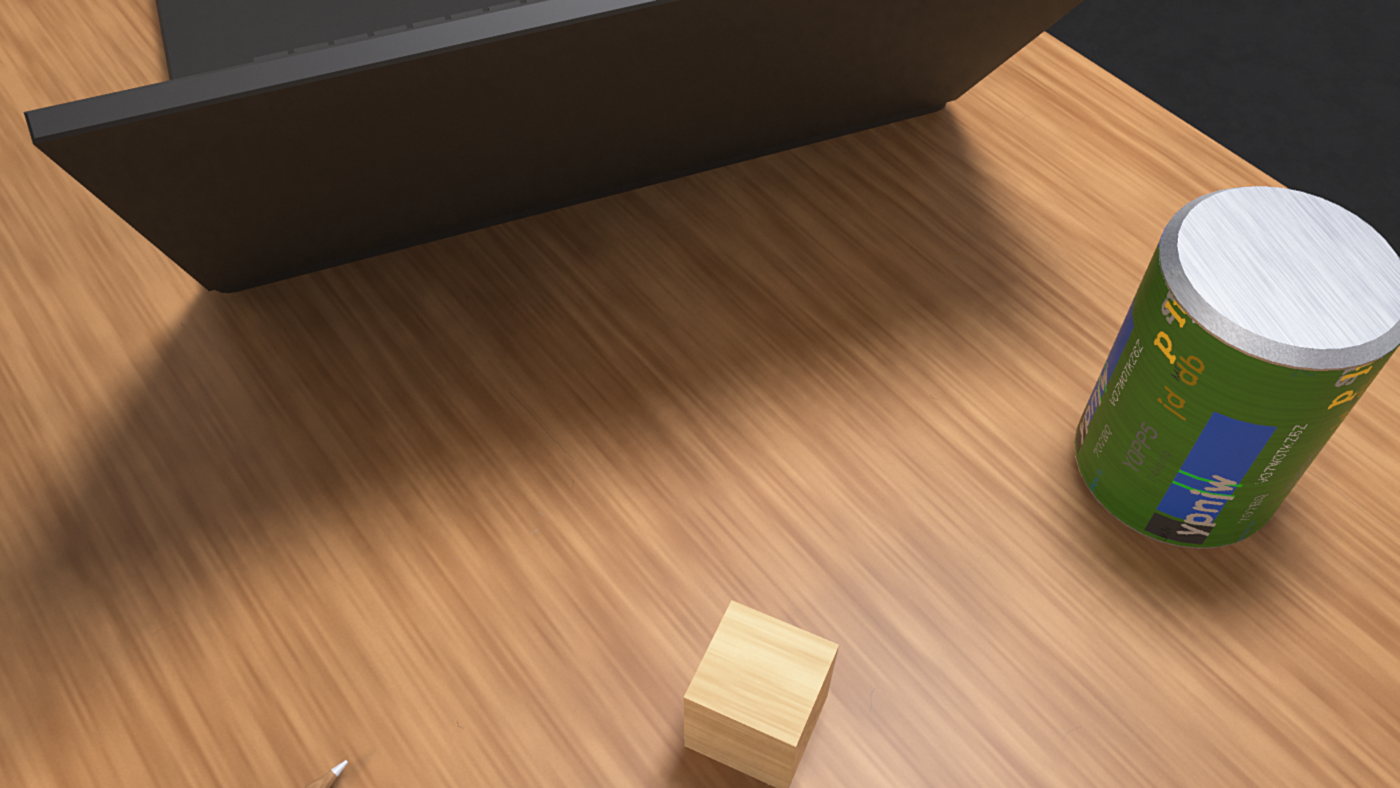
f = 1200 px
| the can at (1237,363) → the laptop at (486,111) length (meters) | 0.233 |
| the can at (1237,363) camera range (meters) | 0.346 |
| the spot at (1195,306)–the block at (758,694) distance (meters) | 0.171 |
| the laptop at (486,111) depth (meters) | 0.361 |
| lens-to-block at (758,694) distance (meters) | 0.349 |
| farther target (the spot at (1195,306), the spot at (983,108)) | spot at (983,108) |
